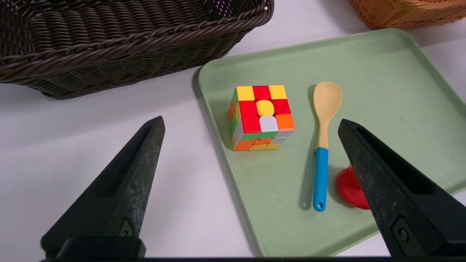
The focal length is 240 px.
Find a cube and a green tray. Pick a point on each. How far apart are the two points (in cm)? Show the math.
Cube: at (259, 111), depth ~ 24.1 cm
Green tray: at (402, 101), depth ~ 35.6 cm
Difference in the image plane ~ 23.3 cm
Depth difference = 35.6 - 24.1 = 11.5 cm
Total distance = sqrt(difference in the image plane**2 + depth difference**2) = sqrt(23.3**2 + 11.5**2) = 26.0 cm
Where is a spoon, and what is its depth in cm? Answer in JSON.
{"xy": [327, 91], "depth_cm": 32.6}
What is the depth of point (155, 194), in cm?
24.8
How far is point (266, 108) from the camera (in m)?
0.244
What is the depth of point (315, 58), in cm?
36.2
